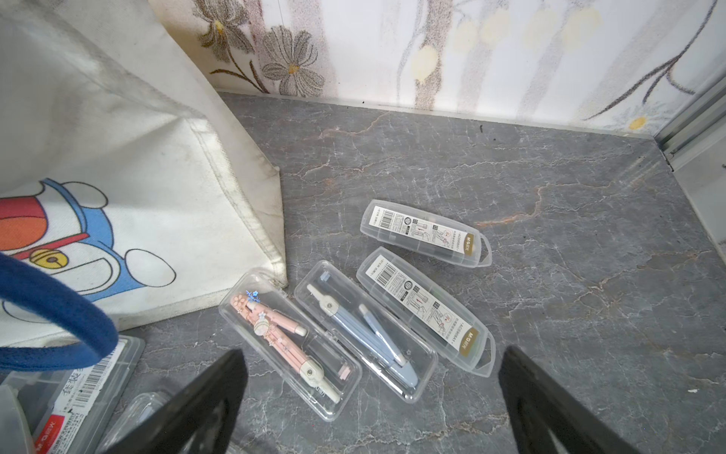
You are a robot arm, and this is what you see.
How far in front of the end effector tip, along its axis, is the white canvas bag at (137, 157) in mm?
71 mm.
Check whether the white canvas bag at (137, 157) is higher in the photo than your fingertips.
Yes.
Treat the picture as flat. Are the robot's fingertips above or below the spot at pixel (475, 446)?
Above.
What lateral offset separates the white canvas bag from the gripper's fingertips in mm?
123 mm left.
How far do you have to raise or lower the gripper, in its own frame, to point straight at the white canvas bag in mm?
55 mm up.
